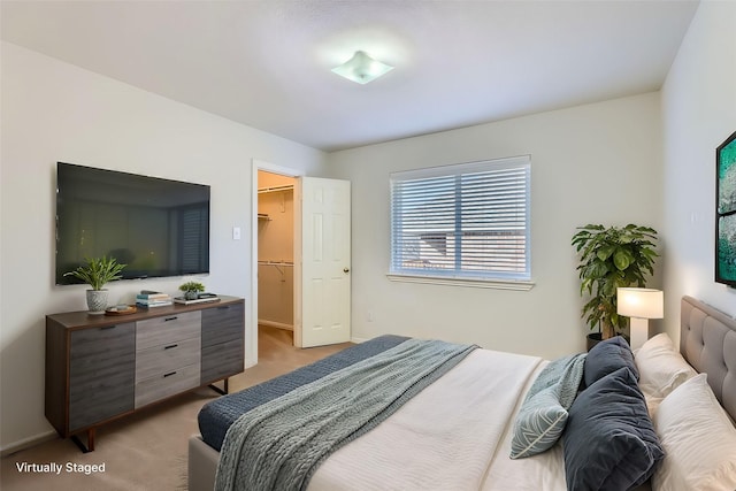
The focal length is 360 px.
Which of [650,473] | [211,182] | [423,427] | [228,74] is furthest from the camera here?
[211,182]

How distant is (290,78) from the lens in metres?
2.78

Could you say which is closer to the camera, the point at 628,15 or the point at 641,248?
the point at 628,15

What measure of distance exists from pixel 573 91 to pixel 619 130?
0.58m

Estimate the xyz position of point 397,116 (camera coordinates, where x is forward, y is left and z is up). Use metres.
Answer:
(3.58, -0.30, 1.30)

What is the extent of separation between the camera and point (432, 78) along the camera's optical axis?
2.76 m

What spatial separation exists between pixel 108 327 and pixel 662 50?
406 cm

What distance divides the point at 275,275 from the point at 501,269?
11.5ft

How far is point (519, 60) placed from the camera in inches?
97.9

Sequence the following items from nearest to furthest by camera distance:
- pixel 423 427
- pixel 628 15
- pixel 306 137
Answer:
pixel 423 427, pixel 628 15, pixel 306 137

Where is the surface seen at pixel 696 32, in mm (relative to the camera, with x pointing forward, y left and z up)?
(1998, -1846, 1196)

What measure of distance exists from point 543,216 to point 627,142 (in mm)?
914

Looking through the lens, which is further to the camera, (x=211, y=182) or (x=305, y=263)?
(x=305, y=263)

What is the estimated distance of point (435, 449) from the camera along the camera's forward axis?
131 cm

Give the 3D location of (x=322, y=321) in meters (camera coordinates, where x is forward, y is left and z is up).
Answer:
(4.57, 0.58, -0.98)

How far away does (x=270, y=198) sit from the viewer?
580 cm

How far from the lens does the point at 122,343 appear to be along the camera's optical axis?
7.71 feet

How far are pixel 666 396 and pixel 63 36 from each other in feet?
12.2

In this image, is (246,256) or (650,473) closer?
(650,473)

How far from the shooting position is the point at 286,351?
14.2 ft

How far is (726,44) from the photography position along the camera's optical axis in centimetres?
157

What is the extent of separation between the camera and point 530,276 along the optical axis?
357cm

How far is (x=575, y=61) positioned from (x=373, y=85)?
4.84 ft
